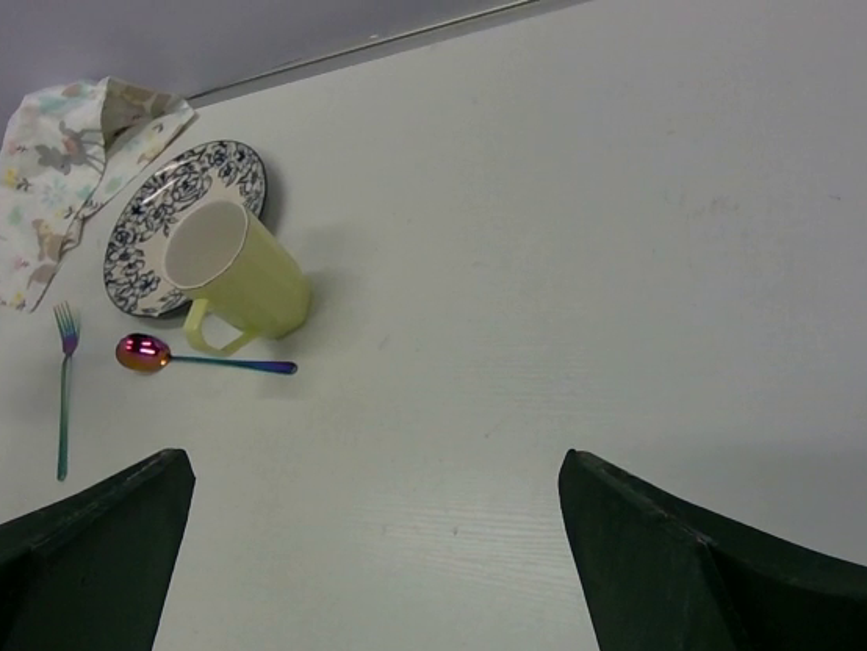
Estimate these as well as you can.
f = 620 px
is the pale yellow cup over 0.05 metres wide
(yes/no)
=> yes
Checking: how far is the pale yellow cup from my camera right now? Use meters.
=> 0.459 metres
